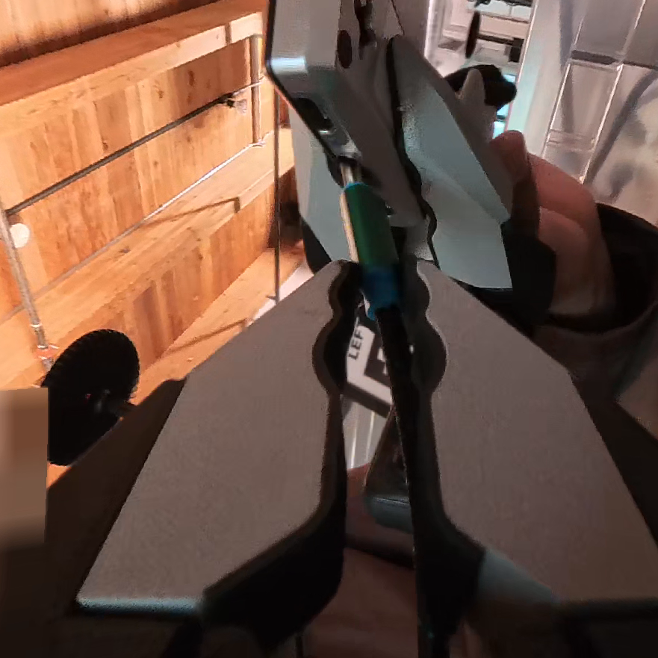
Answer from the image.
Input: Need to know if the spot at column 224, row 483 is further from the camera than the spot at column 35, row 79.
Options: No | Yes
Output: No
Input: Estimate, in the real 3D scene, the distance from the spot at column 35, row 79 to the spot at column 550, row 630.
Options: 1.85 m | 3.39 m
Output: 3.39 m
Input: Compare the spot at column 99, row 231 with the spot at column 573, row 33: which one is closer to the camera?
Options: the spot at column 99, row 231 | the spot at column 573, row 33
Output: the spot at column 573, row 33
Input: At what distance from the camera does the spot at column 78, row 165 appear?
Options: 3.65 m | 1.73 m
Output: 3.65 m
